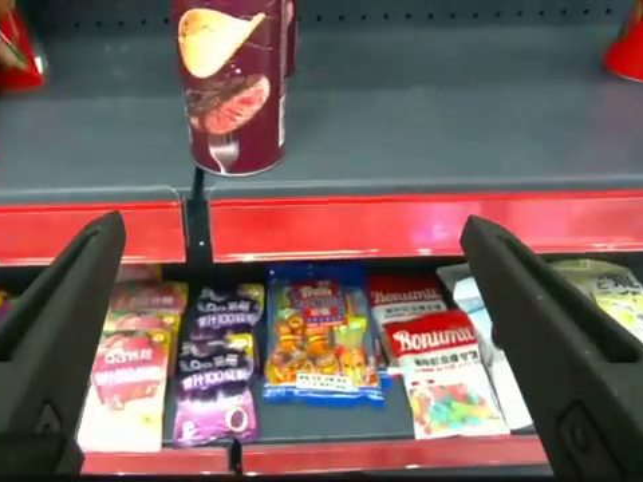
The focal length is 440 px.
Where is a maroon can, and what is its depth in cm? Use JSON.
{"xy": [232, 32], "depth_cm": 22.7}
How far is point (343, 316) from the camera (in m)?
0.662
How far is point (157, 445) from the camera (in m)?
0.568
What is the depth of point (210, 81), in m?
0.248
